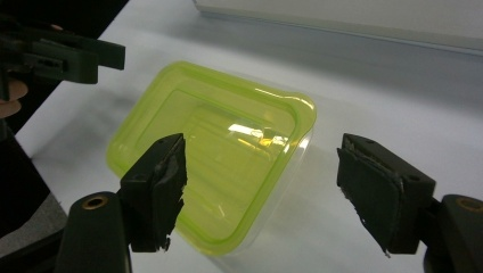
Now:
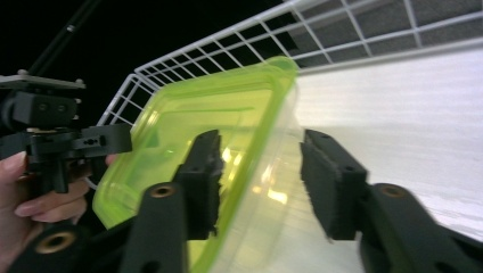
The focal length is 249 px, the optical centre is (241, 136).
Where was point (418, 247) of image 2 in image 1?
on the gripper
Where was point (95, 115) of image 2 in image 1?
out of view
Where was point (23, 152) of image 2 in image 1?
out of view
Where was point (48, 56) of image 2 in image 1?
out of view
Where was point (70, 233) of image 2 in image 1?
on the gripper
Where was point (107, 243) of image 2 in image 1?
on the gripper
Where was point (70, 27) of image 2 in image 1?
out of view
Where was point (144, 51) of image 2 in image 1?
out of view
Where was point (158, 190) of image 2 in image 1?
on the gripper
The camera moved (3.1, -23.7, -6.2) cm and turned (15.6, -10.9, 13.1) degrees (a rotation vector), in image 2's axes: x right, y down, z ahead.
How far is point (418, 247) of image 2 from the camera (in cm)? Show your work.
Same point in image 1: it moves with the camera, so can't triangulate
Depth ≈ 5.2 cm
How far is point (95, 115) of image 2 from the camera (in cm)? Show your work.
Same point in image 1: out of view, so can't triangulate
Depth ≈ 103.9 cm
